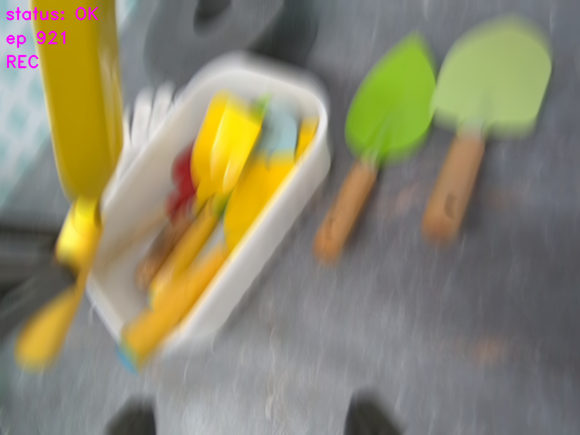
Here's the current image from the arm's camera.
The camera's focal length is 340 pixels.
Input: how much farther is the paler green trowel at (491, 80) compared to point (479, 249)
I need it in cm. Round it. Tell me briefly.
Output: Estimated 4 centimeters.
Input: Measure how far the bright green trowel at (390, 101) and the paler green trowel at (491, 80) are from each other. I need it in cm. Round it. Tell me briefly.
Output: They're about 7 centimeters apart.
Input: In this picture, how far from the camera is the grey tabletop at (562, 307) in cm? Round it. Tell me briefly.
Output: I'd estimate 23 centimeters.
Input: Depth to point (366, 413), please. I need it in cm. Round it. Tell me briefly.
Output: It's about 8 centimeters away.
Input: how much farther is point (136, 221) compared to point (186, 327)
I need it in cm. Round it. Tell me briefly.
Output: Depth difference is 10 centimeters.
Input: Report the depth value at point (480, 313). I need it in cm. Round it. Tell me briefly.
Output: Roughly 24 centimeters.
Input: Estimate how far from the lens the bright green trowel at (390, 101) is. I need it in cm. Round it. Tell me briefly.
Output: I'd estimate 32 centimeters.
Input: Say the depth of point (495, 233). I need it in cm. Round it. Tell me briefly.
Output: 26 centimeters, roughly.
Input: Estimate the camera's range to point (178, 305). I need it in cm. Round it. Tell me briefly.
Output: I'd say 24 centimeters.
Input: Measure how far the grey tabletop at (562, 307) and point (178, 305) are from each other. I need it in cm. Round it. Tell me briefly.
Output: About 25 centimeters apart.
